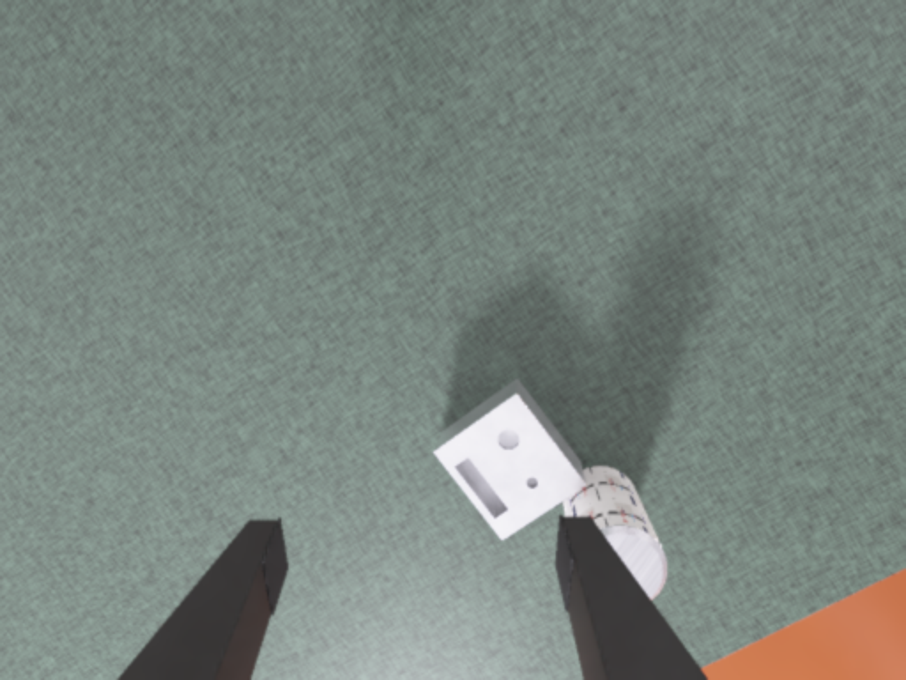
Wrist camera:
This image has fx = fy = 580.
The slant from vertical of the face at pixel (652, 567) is 89°.
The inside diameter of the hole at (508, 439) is 1.8 cm.
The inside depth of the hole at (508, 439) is 0.7 cm.
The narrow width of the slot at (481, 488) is 1.5 cm.
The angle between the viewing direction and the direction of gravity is 12°.
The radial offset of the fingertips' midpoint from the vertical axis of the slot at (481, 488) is 13.1 cm.
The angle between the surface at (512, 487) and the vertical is 90°.
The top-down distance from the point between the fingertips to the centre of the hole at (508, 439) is 8.8 cm.
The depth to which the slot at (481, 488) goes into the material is 1.6 cm.
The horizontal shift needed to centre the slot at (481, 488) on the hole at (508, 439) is 4.9 cm.
